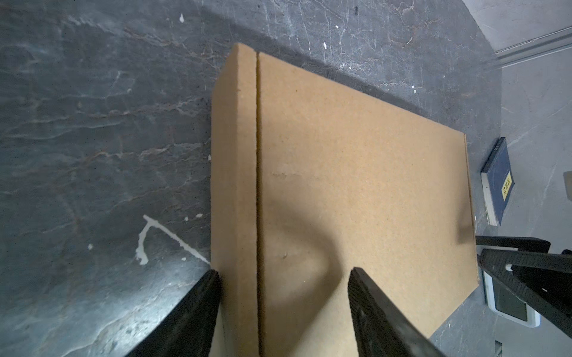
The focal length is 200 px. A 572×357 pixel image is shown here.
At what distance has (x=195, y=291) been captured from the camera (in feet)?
0.266

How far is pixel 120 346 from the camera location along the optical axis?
0.105 metres

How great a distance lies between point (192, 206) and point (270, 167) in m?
0.068

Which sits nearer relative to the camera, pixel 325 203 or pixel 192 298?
pixel 192 298

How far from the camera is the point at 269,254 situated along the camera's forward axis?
0.081 m

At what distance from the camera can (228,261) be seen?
83mm

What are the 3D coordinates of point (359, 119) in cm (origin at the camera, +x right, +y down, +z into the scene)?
(4.5, -2.8, 12.2)

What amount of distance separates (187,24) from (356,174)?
0.432 ft

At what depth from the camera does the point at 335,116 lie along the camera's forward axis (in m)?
0.110

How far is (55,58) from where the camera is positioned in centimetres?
9.2

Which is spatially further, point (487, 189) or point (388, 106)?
point (487, 189)

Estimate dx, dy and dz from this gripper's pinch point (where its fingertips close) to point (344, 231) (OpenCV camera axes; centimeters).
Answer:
(3.2, -2.0, 1.2)

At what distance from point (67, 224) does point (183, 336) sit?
7.8cm

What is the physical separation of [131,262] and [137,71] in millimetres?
96

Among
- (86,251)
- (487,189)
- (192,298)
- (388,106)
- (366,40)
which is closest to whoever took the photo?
(192,298)

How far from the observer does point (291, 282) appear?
85mm

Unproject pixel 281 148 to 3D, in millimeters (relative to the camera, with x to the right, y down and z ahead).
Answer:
(-2, -9, 89)

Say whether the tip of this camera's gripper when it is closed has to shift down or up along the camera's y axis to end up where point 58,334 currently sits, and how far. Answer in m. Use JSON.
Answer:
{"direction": "down", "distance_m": 0.021}

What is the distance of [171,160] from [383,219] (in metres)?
0.135

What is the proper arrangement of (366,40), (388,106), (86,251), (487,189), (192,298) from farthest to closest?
(487,189) > (366,40) > (388,106) > (86,251) > (192,298)

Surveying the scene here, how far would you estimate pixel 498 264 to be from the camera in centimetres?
17.6

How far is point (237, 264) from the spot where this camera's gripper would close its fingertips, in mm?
31

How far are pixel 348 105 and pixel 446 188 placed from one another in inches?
5.84

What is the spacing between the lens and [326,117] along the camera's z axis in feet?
0.347

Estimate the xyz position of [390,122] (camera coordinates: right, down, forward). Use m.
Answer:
(0.074, -0.031, 0.142)

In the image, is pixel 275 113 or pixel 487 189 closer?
pixel 275 113

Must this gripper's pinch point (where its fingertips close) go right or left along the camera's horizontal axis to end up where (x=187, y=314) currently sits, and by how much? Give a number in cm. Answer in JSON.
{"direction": "left", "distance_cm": 3.4}
